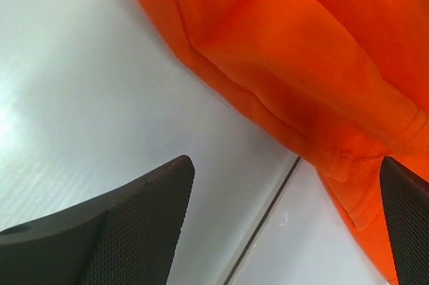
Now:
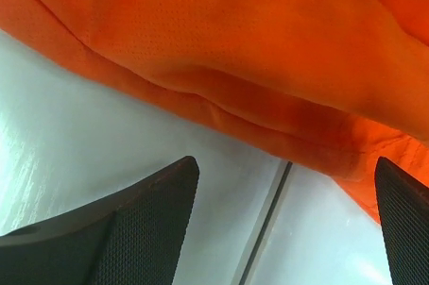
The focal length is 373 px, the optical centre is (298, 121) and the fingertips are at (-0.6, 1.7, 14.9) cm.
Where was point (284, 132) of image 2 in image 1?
[299, 132]
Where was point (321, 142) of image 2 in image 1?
[322, 145]
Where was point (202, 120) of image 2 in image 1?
[246, 111]
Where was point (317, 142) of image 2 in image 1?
[319, 144]
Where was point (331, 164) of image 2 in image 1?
[326, 163]
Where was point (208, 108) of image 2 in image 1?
[253, 102]
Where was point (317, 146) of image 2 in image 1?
[319, 147]
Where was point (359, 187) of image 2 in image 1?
[342, 188]
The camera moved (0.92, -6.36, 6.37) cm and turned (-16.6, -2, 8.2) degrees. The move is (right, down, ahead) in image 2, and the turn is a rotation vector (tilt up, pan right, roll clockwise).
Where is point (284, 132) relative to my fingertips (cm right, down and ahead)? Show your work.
In image 1: (299, 132)
Lens distortion: small
With the camera's turn undone = (299, 132) rotated by (16.6, 2, -8.2) degrees = (306, 21)
Parallax in y = 21 − 132 = -111 px
Pixels from centre = 21 − 121 = -100 px
Depth = (focal length × move down − pixels from centre × move ahead) / parallax = (373 × (-6.36) − (-100) × 6.37) / (-111) = (-2372.28 − (-637)) / (-111) = -1735.28 / (-111) = 15.6 cm
Right of the camera = (x − centre x) × depth / focal length = (284 − 298) × 15.6 / 373 = -0.6 cm
Down from the camera = (y − centre y) × depth / focal length = (132 − 121) × 15.6 / 373 = 0.5 cm
From the fingertips = (right, down, depth) − fingertips = (-0.6, 0.5, 15.6) − (-0.6, 1.7, 14.9) = (0.0, -1.2, 0.7) cm
Between the fingers? maybe
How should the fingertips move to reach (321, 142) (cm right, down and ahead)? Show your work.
In image 1: (322, 145)
Lens distortion: small
With the camera's turn undone = (322, 145) rotated by (16.6, 2, -8.2) degrees = (331, 31)
Parallax in y = 31 − 142 = -111 px
Pixels from centre = 31 − 121 = -90 px
Depth = (focal length × move down − pixels from centre × move ahead) / parallax = (373 × (-6.36) − (-90) × 6.37) / (-111) = (-2372.28 − (-573.3)) / (-111) = -1798.98 / (-111) = 16.2 cm
Right of the camera = (x − centre x) × depth / focal length = (321 − 298) × 16.2 / 373 = 1.0 cm
Down from the camera = (y − centre y) × depth / focal length = (142 − 121) × 16.2 / 373 = 0.9 cm
From the fingertips = (right, down, depth) − fingertips = (1.0, 0.9, 16.2) − (-0.6, 1.7, 14.9) = (1.6, -0.8, 1.3) cm
Between the fingers? maybe
